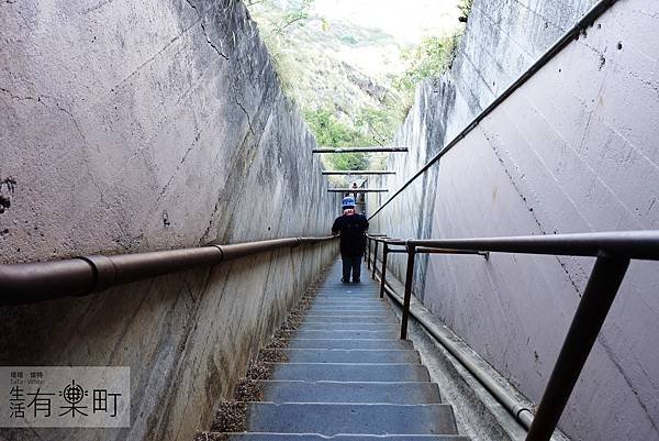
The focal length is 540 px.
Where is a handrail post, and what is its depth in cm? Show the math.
Location: (408, 290)
Opposite edges: (403, 339), (412, 245)
Apparent span = √((412 - 403)² + (339 - 245)²) = 94 px
True span ≈ 83.6 cm
Distance = focal length · true span / apparent span = 540 · 83.6 / 94 = 480.3 cm
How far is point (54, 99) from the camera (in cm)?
245.7
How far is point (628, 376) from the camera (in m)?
2.956
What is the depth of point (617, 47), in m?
3.121
